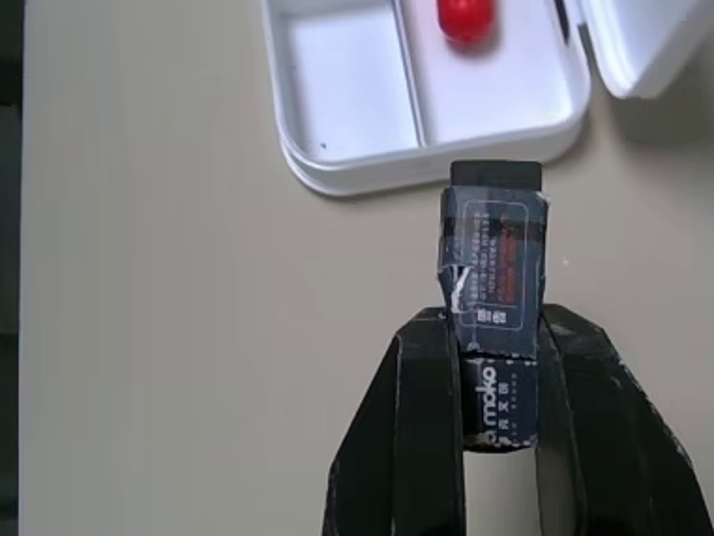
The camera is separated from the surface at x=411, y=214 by 0.204m.
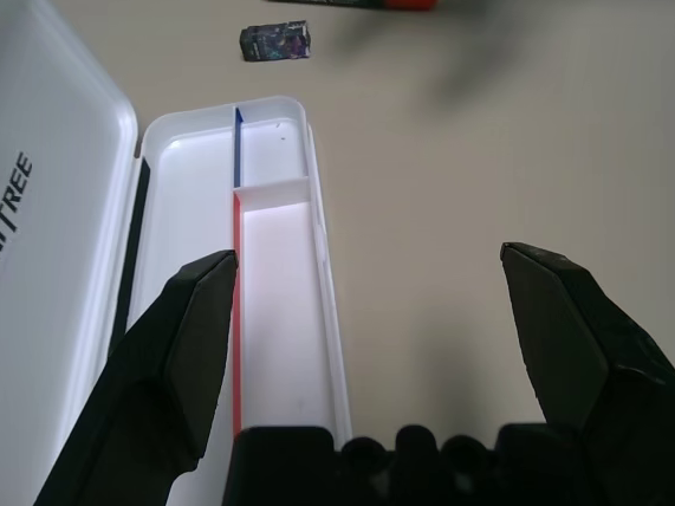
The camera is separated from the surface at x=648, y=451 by 0.070m.
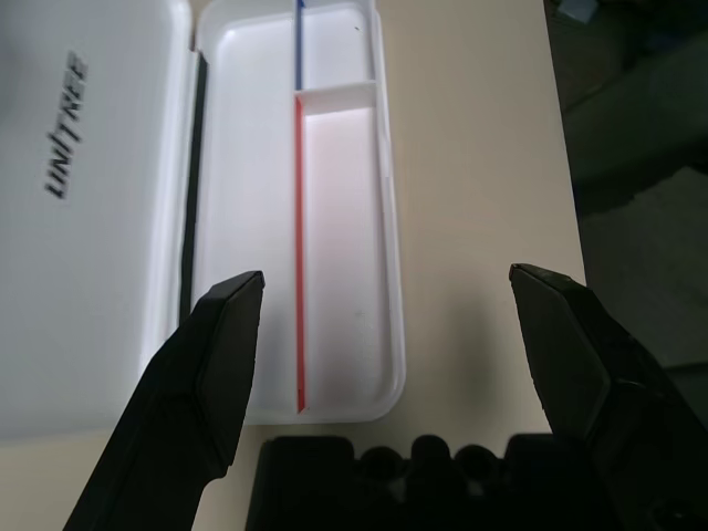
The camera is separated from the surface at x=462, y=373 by 0.157m.
